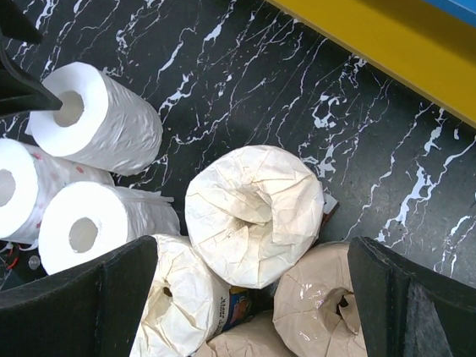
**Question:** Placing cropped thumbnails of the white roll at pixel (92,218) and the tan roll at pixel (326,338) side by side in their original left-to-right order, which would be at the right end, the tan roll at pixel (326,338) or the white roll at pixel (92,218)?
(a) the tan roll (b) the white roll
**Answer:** a

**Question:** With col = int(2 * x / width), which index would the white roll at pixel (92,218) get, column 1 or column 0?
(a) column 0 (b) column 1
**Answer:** a

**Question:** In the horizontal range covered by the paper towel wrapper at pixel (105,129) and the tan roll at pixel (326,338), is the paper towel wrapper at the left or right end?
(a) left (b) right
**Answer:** a

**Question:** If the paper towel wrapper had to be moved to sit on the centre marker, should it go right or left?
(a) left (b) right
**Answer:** b

